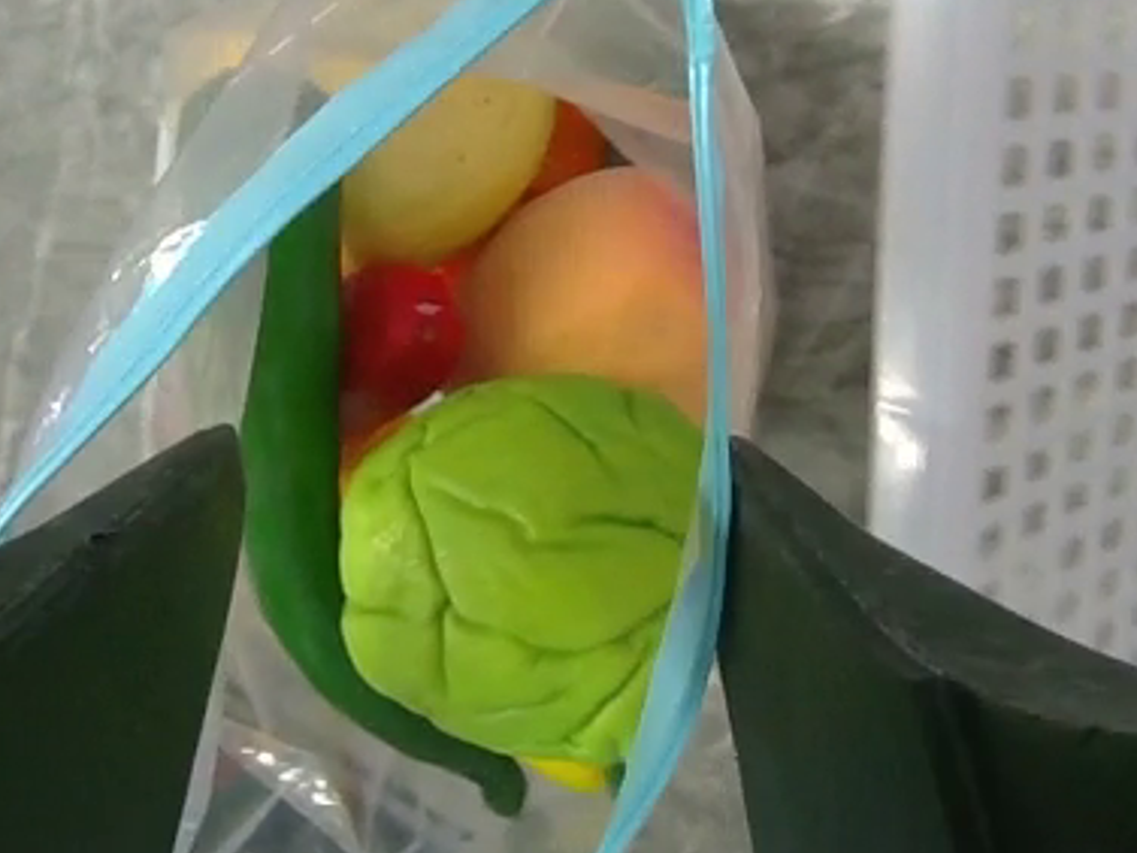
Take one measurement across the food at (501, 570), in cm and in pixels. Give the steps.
True span ≈ 6.2 cm
Opposite edges: (458, 735), (553, 375)
Span in pixels = √((553 - 458)² + (735 - 375)²) = 372 px
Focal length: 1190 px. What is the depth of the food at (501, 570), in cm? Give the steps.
Depth = focal length × true span / span in pixels = 1190 × 6.2 / 372 = 19.8 cm
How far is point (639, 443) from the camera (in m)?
0.202
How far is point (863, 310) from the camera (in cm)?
30.0
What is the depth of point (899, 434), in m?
0.186
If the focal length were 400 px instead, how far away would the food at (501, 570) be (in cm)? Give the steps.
Depth = focal length × true span / span in pixels = 400 × 6.2 / 372 = 6.7 cm
